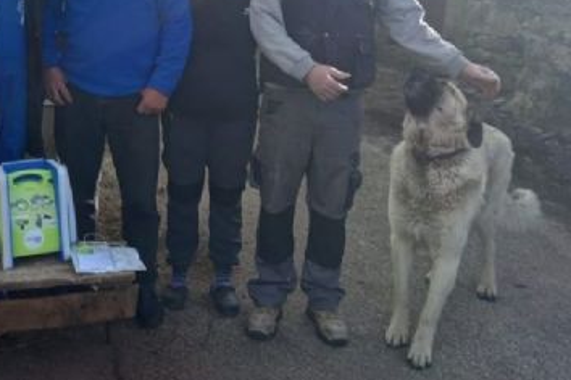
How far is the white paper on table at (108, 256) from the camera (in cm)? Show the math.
Endpoints: (71, 258), (140, 258)
Physical size ≈ 28.4 cm
Apparent size = 140 − 71 = 69 px
Focal length ≈ 790 px
Depth = focal length × physical size ÷ apparent size = 790 × 28.4 ÷ 69 = 325.2 cm
